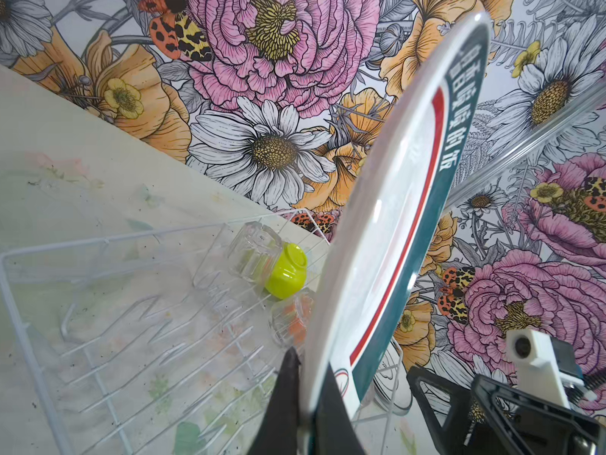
Q: How much further from the camera does the spot at (185, 380) appear to be than the spot at (317, 364)? Roughly is fine.
A: ~23cm
Q: Next, the distance between the spot at (346, 170) and the spot at (317, 364). Roughly is fine.
A: ~64cm
Q: Can you tell me which is farther away, the spot at (41, 296) or the spot at (193, 289)?
A: The spot at (193, 289)
